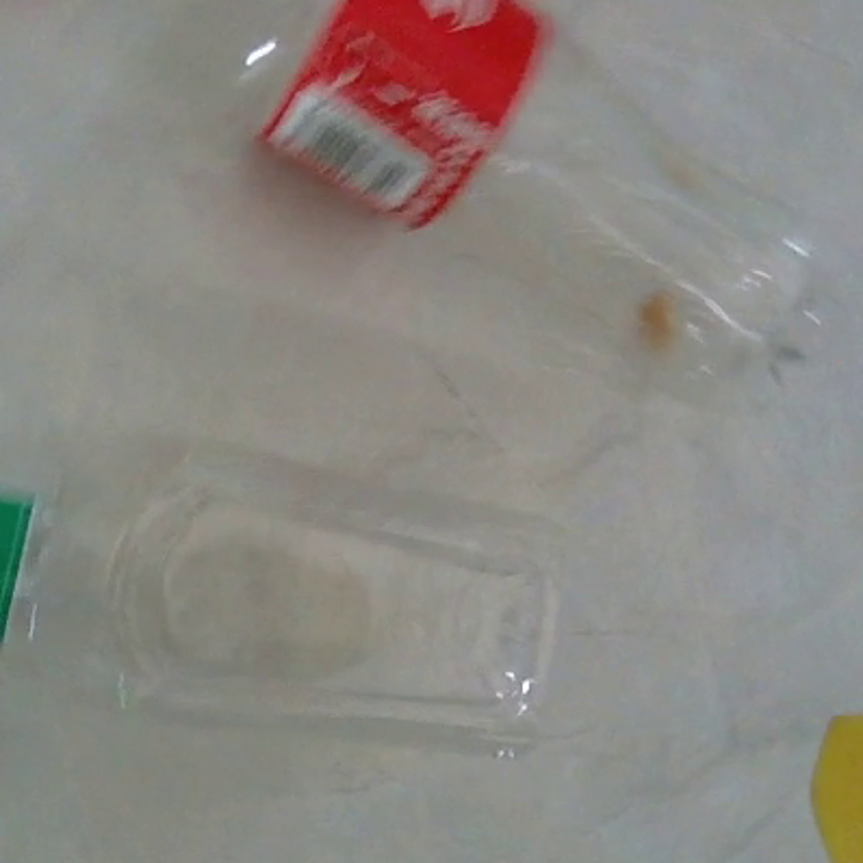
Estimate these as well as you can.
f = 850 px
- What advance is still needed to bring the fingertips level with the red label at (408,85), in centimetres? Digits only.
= 13.2
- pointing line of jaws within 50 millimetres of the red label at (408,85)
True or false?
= false
